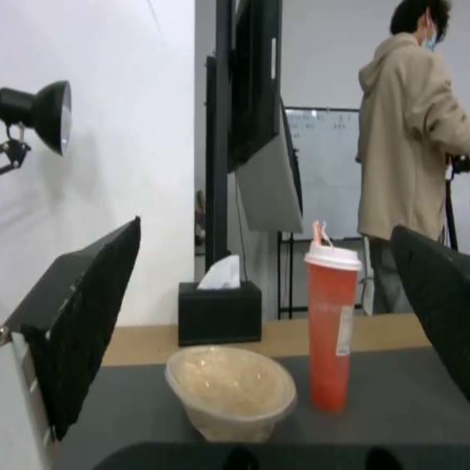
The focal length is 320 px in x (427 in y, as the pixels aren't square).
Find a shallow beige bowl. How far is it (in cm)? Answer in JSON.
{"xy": [234, 392], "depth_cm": 49.2}
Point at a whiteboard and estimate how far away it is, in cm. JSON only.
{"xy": [326, 134], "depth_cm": 286.3}
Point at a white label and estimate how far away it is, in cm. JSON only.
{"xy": [345, 328], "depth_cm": 49.3}
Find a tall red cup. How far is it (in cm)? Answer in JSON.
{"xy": [334, 266], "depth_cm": 47.6}
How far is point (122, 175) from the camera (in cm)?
85.2
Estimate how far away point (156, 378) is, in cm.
59.6
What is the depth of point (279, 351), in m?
0.71
